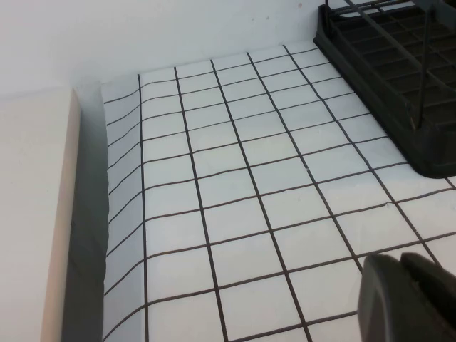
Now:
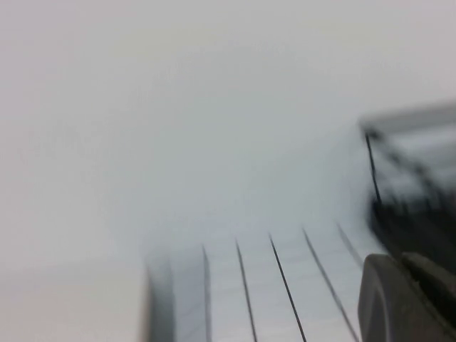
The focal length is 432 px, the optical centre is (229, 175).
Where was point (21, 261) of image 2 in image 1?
out of view
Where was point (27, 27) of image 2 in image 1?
out of view
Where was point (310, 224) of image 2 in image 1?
[254, 44]
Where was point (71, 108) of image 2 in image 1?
out of view
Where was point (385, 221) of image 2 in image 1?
[333, 38]
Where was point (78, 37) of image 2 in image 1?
out of view
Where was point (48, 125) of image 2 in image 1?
out of view
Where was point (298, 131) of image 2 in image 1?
out of view
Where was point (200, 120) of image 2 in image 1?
out of view
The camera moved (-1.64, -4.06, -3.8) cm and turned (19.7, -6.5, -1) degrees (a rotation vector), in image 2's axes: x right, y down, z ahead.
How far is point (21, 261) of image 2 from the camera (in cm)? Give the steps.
Same point in image 1: out of view, so can't triangulate
Estimated depth ≈ 58.6 cm
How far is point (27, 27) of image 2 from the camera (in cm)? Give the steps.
Same point in image 1: out of view, so can't triangulate
Estimated depth ≈ 47.4 cm
